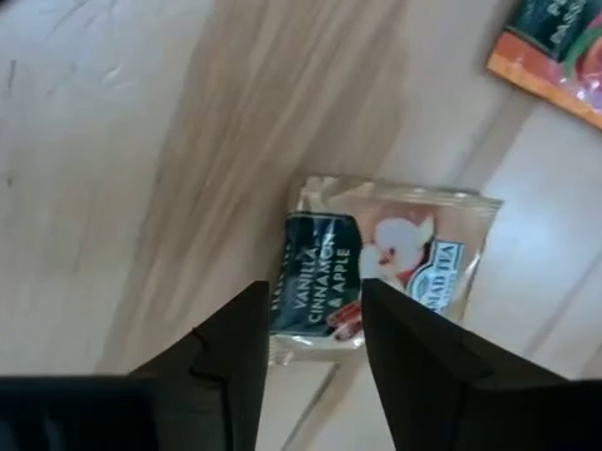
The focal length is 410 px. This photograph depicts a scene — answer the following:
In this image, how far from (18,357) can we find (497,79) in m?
0.174

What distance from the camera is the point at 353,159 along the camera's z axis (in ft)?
0.422

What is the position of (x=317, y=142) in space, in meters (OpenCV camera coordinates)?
(0.005, -0.025, 0.123)

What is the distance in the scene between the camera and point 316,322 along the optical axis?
0.143 meters

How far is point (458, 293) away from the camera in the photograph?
157mm

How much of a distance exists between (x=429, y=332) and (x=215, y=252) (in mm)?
72

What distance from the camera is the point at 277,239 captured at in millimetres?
130

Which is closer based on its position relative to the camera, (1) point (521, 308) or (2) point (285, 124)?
(2) point (285, 124)

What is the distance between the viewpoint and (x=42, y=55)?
95 millimetres

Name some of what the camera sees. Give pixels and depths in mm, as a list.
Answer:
- pale beige tea sachet (380, 266): 143 mm
- wooden table (68, 188): 107 mm

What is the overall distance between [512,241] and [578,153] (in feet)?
0.129

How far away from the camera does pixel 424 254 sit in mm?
147

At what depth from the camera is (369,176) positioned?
0.132 metres

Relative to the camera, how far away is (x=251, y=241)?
5.03 inches

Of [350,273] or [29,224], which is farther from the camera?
[350,273]

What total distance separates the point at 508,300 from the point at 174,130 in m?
0.146

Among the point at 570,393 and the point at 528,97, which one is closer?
the point at 570,393

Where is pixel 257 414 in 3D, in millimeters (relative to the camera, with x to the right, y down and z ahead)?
(-9, 41, 87)
